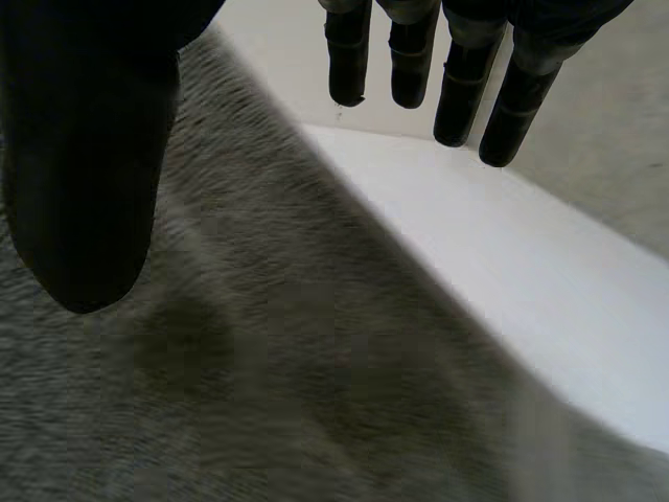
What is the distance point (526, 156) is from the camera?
2.331 feet

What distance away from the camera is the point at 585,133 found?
61.4 cm

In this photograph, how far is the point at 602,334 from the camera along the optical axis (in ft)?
1.165

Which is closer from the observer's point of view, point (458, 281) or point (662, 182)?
point (458, 281)

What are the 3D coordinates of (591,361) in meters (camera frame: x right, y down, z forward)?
(0.206, 0.090, 0.323)

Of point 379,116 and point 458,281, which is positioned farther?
point 379,116

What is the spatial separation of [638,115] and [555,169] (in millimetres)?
134

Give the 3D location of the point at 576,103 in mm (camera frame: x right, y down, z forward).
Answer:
(378, -222, 628)

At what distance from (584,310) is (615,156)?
0.317 m

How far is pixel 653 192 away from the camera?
0.533 meters

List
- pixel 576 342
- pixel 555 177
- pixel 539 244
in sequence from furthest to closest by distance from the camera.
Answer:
pixel 555 177, pixel 539 244, pixel 576 342

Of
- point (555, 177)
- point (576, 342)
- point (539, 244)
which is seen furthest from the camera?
point (555, 177)

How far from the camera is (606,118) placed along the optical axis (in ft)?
1.926

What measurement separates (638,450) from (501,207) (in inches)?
13.79

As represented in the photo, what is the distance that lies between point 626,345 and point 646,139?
0.342m

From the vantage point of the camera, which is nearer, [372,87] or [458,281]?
[458,281]

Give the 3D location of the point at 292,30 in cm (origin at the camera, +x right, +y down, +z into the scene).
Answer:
(-5.8, -32.4, 61.2)

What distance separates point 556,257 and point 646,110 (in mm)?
266

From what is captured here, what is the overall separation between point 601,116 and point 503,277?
0.368 m

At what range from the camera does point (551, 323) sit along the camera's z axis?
1.163 ft

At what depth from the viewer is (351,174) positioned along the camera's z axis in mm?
558

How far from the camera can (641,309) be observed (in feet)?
1.314

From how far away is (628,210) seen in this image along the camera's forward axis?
1.835 ft
